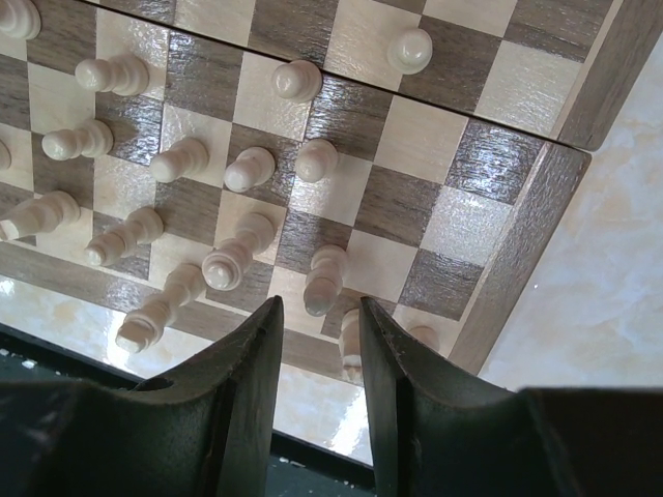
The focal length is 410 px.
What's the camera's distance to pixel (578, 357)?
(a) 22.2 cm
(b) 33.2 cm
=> (a)
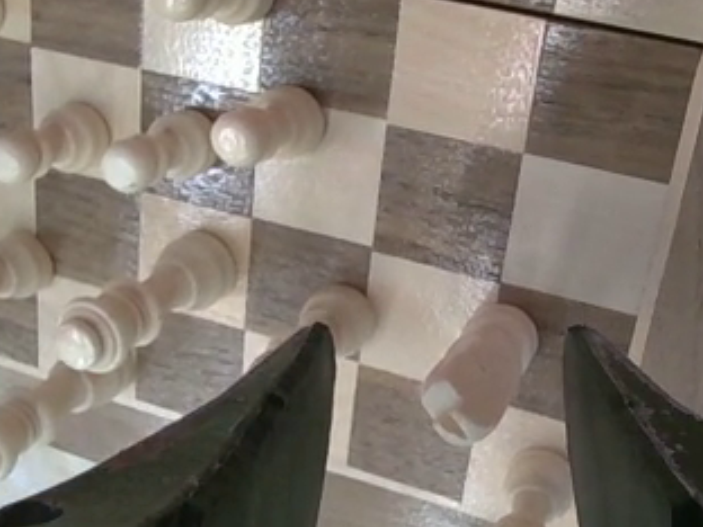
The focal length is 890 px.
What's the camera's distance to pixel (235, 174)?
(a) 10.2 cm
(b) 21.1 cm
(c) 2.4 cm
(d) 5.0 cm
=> (b)
